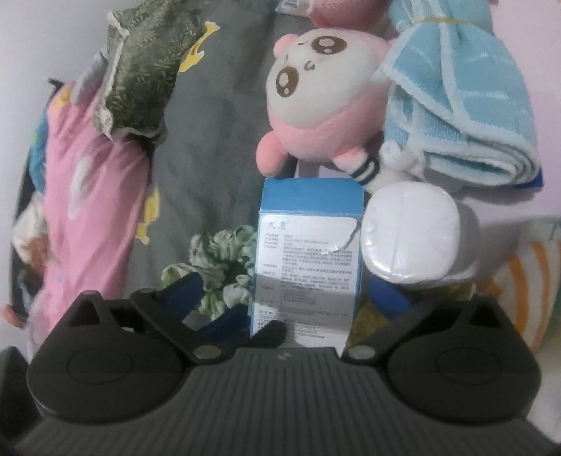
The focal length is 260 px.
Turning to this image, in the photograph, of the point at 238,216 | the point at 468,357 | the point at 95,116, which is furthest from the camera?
the point at 95,116

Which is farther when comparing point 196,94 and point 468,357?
point 196,94

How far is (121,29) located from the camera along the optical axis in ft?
1.271

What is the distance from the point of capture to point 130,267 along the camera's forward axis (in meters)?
0.272

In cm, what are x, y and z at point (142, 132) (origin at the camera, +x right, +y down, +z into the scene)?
(-20.0, -12.3, 31.1)

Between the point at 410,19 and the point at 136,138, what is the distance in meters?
0.365

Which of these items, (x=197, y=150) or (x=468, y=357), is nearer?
(x=468, y=357)

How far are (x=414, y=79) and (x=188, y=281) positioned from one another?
0.405 feet

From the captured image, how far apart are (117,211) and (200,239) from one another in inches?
7.16

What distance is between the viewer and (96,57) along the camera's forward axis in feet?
1.542

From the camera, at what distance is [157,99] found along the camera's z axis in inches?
12.49

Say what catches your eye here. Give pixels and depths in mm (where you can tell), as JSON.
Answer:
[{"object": "folded light-blue towel", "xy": [459, 105], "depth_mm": 74}, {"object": "pink plush toy", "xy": [326, 102]}, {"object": "white packet", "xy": [410, 235]}, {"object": "orange-striped cloth", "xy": [533, 277]}, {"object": "box", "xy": [308, 252]}]

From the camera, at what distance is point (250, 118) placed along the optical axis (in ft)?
0.659

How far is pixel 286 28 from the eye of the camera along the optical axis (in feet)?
0.663

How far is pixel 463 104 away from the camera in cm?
7.3

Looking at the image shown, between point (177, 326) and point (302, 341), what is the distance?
9.8 centimetres

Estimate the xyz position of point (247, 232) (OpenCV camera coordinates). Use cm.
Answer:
(-2.8, 0.8, 19.3)

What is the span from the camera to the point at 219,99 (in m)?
0.200
